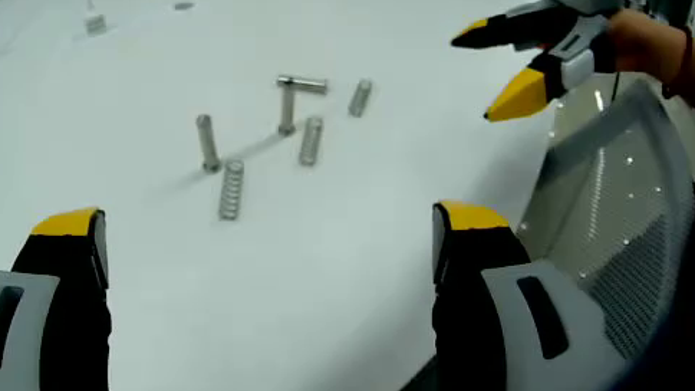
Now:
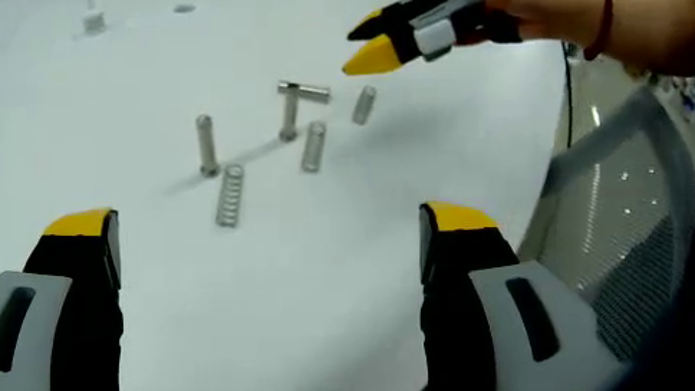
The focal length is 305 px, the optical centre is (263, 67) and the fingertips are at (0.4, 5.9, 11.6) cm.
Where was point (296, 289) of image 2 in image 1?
[296, 280]
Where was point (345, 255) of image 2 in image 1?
[344, 246]
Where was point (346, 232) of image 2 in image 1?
[345, 223]
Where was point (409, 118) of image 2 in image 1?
[406, 110]
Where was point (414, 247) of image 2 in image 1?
[424, 245]
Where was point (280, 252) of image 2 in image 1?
[280, 244]
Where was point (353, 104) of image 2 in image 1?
[350, 96]
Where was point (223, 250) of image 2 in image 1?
[224, 244]
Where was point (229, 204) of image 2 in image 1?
[231, 198]
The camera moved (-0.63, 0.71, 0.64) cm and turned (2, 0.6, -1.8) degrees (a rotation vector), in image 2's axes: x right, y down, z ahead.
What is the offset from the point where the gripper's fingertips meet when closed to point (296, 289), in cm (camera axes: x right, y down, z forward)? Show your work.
Match in image 1: (296, 280)
Lens distortion: too large to triangulate
Estimated depth ~ 15.9 cm
Right of the camera ~ 2.2 cm
Down from the camera ~ 14.4 cm
Offset = (right, down, depth) - fingertips = (2.2, 14.4, 15.9) - (0.4, 5.9, 11.6) = (1.8, 8.5, 4.3) cm
Between the fingers? no
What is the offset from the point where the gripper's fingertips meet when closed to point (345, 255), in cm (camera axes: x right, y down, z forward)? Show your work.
Match in image 1: (344, 246)
Lens distortion: too large to triangulate
Estimated depth ~ 18.0 cm
Right of the camera ~ 5.8 cm
Down from the camera ~ 13.2 cm
Offset = (right, down, depth) - fingertips = (5.8, 13.2, 18.0) - (0.4, 5.9, 11.6) = (5.4, 7.3, 6.4) cm
Between the fingers? no
